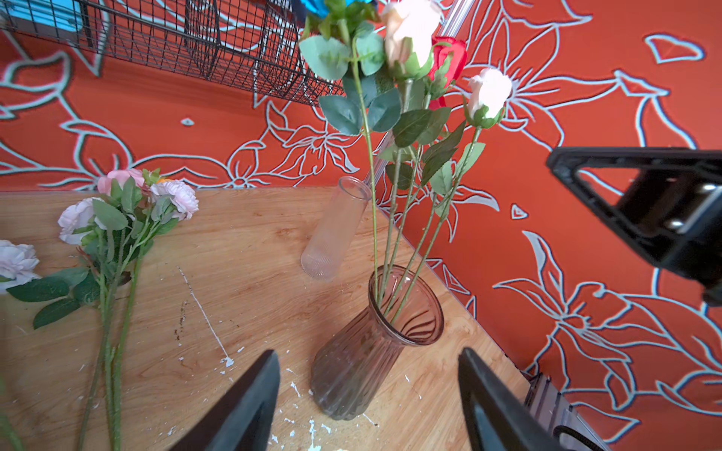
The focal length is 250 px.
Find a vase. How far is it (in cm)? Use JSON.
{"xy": [354, 360], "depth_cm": 31.4}
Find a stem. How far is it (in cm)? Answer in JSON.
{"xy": [354, 64], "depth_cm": 20.9}
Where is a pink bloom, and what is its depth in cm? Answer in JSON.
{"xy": [124, 174], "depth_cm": 40.5}
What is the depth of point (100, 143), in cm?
43.1
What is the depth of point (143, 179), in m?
0.423
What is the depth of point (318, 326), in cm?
45.5
